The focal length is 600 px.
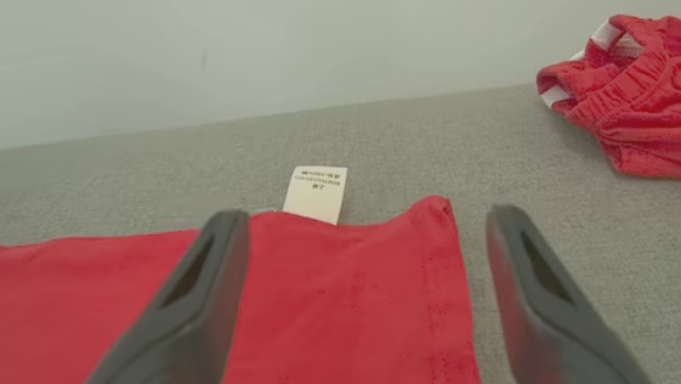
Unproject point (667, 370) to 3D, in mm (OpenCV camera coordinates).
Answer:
(114, 62, 197)

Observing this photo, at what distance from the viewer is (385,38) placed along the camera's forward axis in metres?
0.57

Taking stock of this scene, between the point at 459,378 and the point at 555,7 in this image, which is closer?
the point at 459,378

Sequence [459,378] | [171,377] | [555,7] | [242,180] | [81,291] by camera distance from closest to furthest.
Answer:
[171,377] < [459,378] < [81,291] < [242,180] < [555,7]

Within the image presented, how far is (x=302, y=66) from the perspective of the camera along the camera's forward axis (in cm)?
58.8

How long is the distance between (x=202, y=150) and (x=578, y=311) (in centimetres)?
33.9

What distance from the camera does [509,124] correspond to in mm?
368

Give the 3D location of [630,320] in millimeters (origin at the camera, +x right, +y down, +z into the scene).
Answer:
(110, 49, 217)

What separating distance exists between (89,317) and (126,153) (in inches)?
6.66

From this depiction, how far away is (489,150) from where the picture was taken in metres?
0.34

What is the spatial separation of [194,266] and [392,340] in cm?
13.8

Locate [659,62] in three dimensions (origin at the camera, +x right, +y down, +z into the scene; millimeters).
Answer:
(162, -66, 291)

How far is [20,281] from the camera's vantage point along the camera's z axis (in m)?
0.28

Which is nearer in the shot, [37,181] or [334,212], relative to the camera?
[334,212]

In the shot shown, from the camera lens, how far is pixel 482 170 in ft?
1.05

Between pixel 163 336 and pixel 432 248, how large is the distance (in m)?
0.18

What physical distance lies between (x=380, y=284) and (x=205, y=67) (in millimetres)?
407

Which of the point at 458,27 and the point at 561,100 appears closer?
the point at 561,100

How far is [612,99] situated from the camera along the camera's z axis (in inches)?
11.37

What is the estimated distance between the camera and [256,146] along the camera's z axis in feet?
1.27

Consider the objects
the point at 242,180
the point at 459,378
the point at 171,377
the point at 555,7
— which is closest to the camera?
the point at 171,377

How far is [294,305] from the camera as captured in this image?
24.1cm

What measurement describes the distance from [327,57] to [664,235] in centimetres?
39.4
